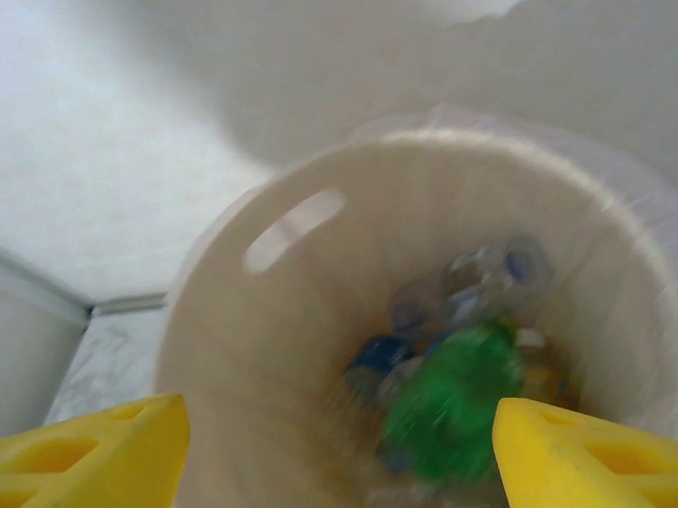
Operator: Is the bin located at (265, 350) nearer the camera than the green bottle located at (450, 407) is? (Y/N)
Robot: N
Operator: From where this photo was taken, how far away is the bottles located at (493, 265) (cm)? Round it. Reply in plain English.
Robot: 27 centimeters or so.
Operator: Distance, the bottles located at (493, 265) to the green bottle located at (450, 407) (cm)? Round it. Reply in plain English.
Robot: I get 9 centimeters.
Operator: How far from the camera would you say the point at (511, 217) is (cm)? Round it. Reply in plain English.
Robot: Roughly 28 centimeters from the viewpoint.
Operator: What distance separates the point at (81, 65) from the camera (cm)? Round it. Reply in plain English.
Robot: It's roughly 37 centimeters from the lens.
